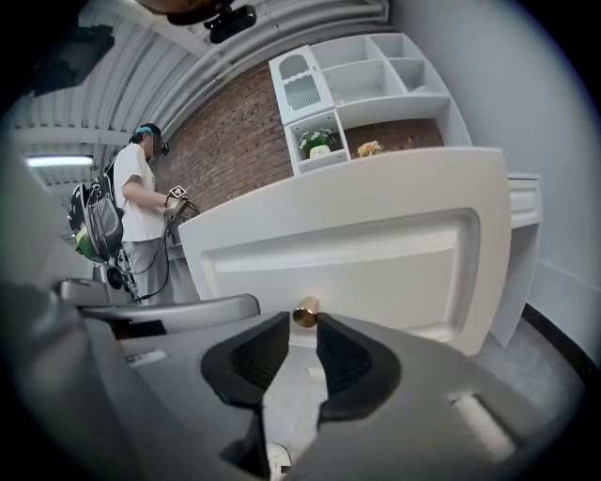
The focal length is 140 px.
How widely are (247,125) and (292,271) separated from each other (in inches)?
59.55

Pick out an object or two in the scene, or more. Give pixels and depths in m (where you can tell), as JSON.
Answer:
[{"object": "small brass knob", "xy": [305, 313]}, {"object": "person", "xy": [141, 217]}, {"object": "brick wall", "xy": [235, 141], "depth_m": 1.107}, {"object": "white open shelving", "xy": [347, 85]}]

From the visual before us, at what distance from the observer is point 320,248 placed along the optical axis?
0.358ft

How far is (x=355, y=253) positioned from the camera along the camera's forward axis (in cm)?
10.3

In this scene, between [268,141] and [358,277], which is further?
[268,141]

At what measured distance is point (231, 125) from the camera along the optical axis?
1087 mm

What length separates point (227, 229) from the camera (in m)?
0.123

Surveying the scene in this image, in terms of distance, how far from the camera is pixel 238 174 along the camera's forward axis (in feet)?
3.814

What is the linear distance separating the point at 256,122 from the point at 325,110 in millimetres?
773

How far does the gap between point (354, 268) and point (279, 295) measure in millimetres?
69

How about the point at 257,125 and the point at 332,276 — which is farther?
the point at 257,125

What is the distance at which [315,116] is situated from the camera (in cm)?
60.8

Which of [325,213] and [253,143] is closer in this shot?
[325,213]

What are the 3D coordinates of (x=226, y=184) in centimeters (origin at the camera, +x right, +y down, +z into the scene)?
(-72.5, -55.0, 122.4)

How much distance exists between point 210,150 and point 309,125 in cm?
119.9

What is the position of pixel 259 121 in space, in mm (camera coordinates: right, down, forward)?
(-372, -1056, 1003)

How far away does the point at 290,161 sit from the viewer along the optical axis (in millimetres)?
1004

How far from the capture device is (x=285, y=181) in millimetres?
104
